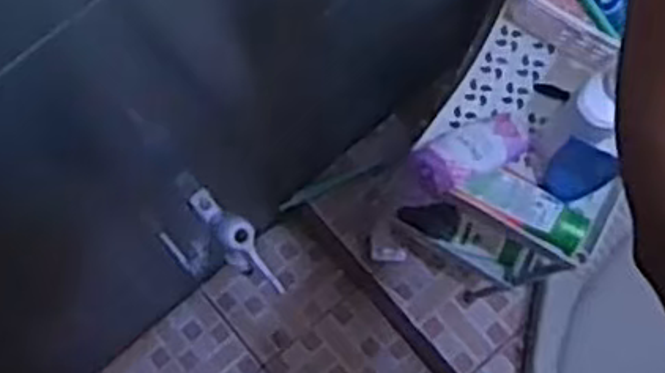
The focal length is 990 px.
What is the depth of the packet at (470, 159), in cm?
100.3
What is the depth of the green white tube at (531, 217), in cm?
100.3
